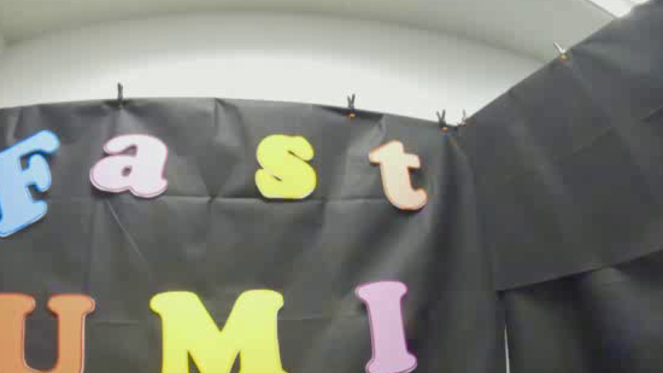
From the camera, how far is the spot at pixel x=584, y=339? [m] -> Around 0.854 metres.
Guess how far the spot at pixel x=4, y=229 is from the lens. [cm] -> 90.1 centimetres, roughly.
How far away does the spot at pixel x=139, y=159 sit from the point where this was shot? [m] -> It's roughly 1.185 metres from the lens.
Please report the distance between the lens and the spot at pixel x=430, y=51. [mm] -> It's 2421 millimetres away.
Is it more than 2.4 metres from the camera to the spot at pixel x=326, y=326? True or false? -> False
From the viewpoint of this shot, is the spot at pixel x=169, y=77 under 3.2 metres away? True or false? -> True
